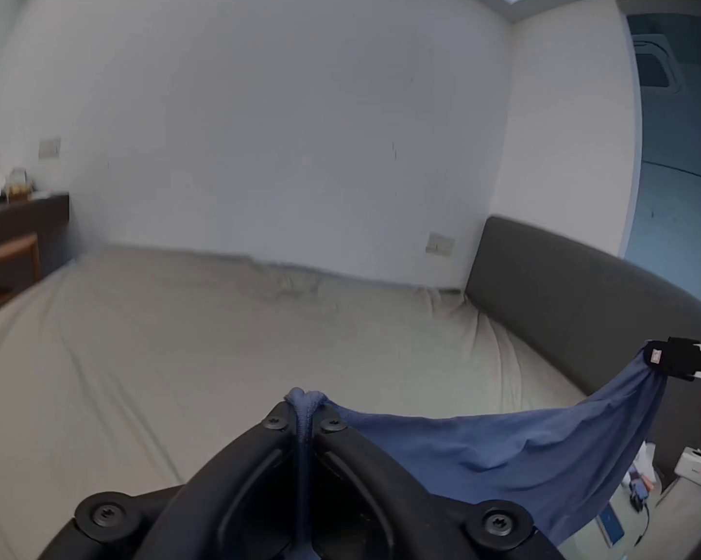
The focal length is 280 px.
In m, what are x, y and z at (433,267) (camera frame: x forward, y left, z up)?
(1.533, -0.469, 0.073)

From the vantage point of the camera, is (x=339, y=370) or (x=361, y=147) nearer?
(x=339, y=370)

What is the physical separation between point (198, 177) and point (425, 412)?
1.243 meters

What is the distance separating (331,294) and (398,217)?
1.831ft

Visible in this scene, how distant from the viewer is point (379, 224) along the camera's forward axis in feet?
4.490

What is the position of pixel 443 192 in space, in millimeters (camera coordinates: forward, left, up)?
(1391, -504, 463)

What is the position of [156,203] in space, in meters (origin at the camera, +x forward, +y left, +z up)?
(1.035, 0.889, 0.368)

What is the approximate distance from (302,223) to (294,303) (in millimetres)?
468

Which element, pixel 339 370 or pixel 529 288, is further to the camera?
pixel 529 288

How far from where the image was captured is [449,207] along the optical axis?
4.701 feet

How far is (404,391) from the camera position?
64.5 centimetres

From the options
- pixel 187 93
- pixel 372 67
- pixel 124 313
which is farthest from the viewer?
pixel 372 67

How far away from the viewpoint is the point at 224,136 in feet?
3.364

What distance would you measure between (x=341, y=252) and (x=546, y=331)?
40.54 inches

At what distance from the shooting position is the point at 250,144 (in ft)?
3.521

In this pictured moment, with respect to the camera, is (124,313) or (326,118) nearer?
(124,313)

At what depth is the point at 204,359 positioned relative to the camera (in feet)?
1.828

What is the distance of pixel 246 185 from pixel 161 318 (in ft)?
2.412

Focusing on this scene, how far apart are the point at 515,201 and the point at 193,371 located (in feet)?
5.270

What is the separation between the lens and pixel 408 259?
147.8 cm

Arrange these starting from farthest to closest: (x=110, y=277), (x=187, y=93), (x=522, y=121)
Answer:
1. (x=522, y=121)
2. (x=187, y=93)
3. (x=110, y=277)

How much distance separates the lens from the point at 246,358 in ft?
1.989

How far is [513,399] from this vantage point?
2.270 ft
